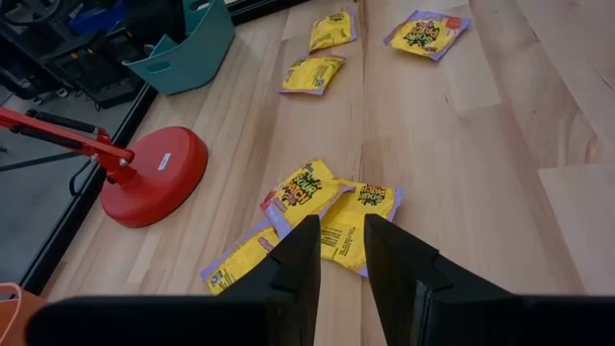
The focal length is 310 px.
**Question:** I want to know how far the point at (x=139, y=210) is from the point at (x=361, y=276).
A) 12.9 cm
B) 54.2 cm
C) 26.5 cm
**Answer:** C

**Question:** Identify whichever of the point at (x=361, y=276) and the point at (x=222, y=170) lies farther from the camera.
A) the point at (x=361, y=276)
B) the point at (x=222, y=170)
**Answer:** B

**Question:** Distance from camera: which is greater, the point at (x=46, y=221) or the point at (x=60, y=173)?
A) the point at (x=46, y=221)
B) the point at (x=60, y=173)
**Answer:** B

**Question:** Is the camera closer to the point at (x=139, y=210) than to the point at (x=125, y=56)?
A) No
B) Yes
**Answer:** B

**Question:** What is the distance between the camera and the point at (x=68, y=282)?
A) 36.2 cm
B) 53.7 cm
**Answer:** A

